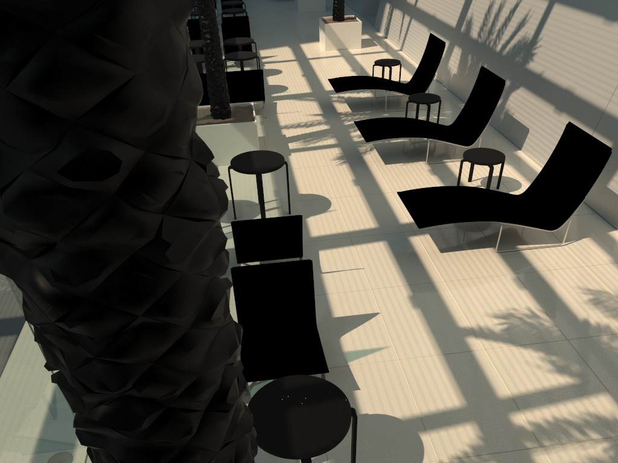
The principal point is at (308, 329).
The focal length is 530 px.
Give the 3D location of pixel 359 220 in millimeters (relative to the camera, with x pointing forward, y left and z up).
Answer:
(6893, -668, 1421)

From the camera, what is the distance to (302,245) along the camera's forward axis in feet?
18.2

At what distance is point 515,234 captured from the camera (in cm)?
650

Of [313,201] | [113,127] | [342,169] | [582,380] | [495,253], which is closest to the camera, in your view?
[113,127]

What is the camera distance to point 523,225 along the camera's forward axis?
600 cm

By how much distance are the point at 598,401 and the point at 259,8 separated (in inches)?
809

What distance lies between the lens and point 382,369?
475 centimetres

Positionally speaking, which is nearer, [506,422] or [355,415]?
[355,415]

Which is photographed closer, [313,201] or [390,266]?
[390,266]

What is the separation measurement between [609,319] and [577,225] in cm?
191

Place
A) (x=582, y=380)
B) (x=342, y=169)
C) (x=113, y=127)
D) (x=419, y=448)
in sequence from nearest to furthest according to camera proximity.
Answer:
(x=113, y=127), (x=419, y=448), (x=582, y=380), (x=342, y=169)

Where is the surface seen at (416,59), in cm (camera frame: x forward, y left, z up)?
(1303, -265, 669)

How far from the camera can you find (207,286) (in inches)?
23.2

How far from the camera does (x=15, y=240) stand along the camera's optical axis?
49cm

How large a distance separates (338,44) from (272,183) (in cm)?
855

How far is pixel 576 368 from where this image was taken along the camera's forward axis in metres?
4.68

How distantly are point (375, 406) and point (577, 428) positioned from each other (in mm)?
1594

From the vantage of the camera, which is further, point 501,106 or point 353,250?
point 501,106

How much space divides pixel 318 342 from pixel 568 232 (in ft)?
12.7

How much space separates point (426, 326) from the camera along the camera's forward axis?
5.19m

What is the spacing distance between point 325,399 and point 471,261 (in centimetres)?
339

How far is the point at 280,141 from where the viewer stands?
30.2 feet

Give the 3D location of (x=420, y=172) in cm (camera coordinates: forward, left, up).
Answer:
(800, -170, 238)
